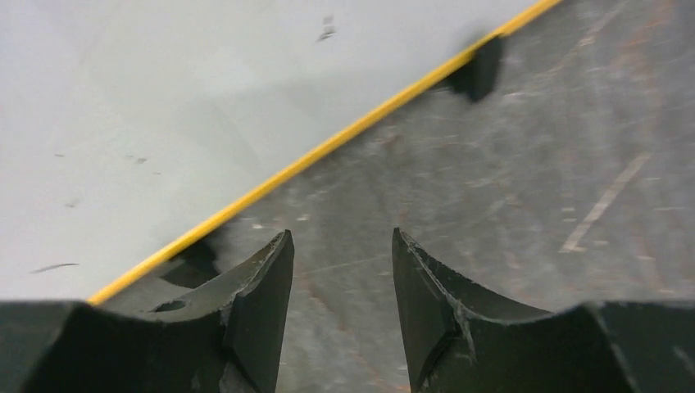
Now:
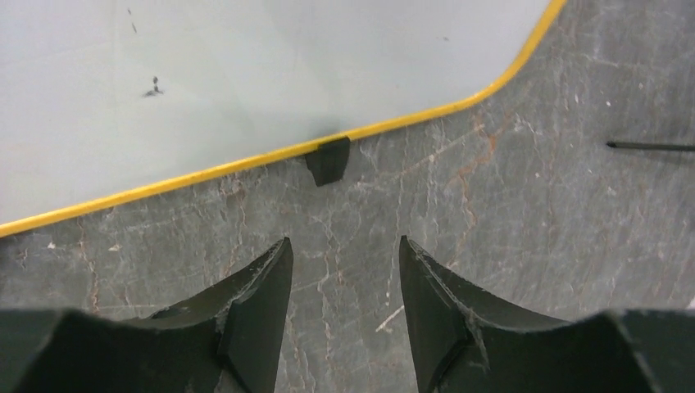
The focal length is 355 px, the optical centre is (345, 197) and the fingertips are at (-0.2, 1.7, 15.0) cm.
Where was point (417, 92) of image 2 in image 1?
out of view
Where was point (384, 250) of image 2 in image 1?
[554, 162]
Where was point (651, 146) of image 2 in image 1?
out of view
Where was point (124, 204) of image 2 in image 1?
[300, 175]
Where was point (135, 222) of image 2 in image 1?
[314, 189]
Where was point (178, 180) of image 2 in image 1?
[332, 141]
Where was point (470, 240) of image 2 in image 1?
[659, 124]
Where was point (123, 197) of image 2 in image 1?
[294, 169]
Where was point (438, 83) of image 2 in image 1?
out of view
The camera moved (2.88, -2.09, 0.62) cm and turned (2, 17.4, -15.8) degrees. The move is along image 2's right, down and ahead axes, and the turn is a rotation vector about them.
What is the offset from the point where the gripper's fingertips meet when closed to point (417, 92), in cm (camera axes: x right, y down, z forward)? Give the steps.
In image 1: out of view, so can't triangulate
Depth ≈ 14.5 cm
Right of the camera = (x - centre x) · depth / focal length = (417 - 345) · 14.5 / 355 = 2.9 cm
Down from the camera = (y - centre y) · depth / focal length = (92 - 197) · 14.5 / 355 = -4.3 cm
From the fingertips = (right, down, depth) - fingertips = (2.9, -4.3, 14.5) - (-0.2, 1.7, 15.0) = (3.1, -6.0, -0.5) cm
Between the fingers? no
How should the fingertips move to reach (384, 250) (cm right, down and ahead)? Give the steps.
In image 1: (554, 162)
Lens distortion: small
Corrected for the turn = (554, 162) rotated by (-2, -17.4, 15.8) degrees = (428, 215)
Parallax in x = 428 - 384 = 44 px
Pixels from centre = 428 - 345 = 83 px
Depth = (focal length · move right - pixels from centre · move ahead) / parallax = (355 · 2.88 - 83 · 0.62) / 44 = (1022.4 - 51.46) / 44 = 970.94 / 44 = 22.1 cm
Right of the camera = (x - centre x) · depth / focal length = (384 - 345) · 22.1 / 355 = 2.4 cm
Down from the camera = (y - centre y) · depth / focal length = (250 - 197) · 22.1 / 355 = 3.3 cm
From the fingertips = (right, down, depth) - fingertips = (2.4, 3.3, 22.1) - (-0.2, 1.7, 15.0) = (2.6, 1.6, 7.1) cm
Between the fingers? no
